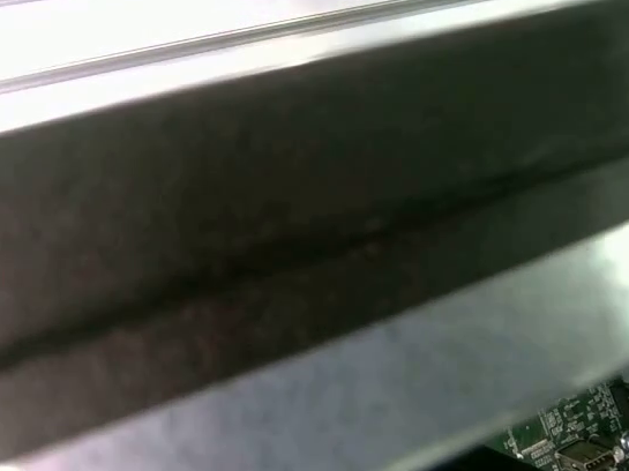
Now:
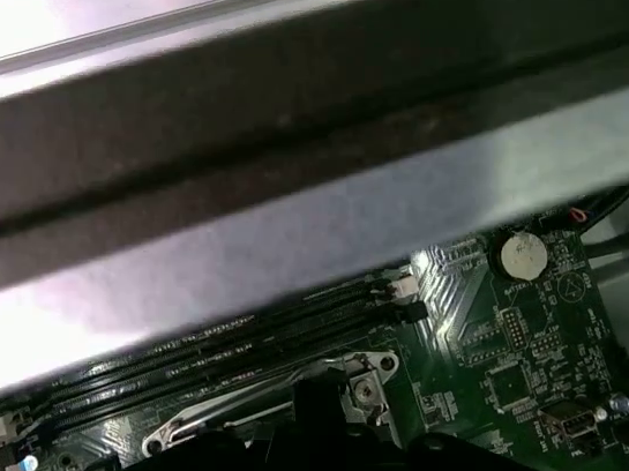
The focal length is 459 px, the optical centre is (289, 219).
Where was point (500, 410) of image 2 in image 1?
[519, 454]
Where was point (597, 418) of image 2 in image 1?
[616, 459]
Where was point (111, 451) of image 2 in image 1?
out of view
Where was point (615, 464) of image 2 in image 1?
out of view
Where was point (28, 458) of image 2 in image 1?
out of view
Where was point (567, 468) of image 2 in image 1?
out of view
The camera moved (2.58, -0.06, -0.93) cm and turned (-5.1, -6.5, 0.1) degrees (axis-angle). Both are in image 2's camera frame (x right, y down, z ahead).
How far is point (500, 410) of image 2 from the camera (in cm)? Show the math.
In image 1: (519, 454)
Lens distortion: small
Corrected for the turn = (519, 454) rotated by (5.1, 6.5, -0.1) degrees = (577, 417)
Disparity in x = 577 − 500 = 77 px
Pixels from centre = 577 − 289 = 288 px
Depth = (focal length × move right − pixels from centre × move ahead) ÷ disparity = (459 × 2.58 − 288 × (-0.93)) ÷ 77 = (1184.22 − (-267.84)) ÷ 77 = 1452.06 ÷ 77 = 18.9 cm
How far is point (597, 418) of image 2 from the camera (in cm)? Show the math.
In image 1: (616, 459)
Lens distortion: small
Corrected for the turn = (616, 459) rotated by (5.1, 6.5, -0.1) degrees = (685, 428)
Disparity in x = 685 − 597 = 88 px
Pixels from centre = 685 − 289 = 396 px
Depth = (focal length × move right − pixels from centre × move ahead) ÷ disparity = (459 × 2.58 − 396 × (-0.93)) ÷ 88 = (1184.22 − (-368.28)) ÷ 88 = 1552.5 ÷ 88 = 17.6 cm
